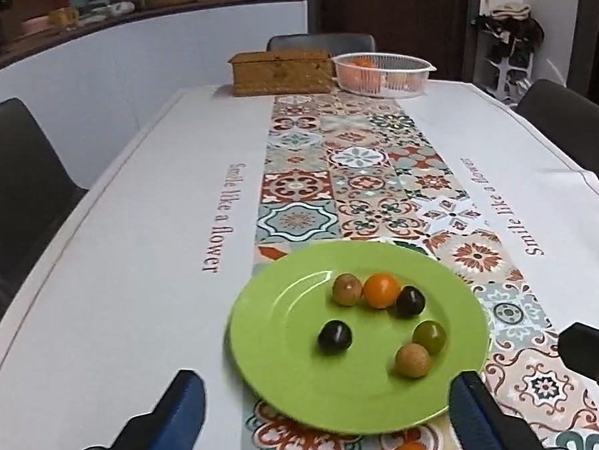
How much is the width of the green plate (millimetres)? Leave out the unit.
212
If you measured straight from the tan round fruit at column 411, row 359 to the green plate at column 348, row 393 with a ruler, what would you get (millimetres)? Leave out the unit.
53
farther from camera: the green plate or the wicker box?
wicker box
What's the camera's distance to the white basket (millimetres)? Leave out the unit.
879
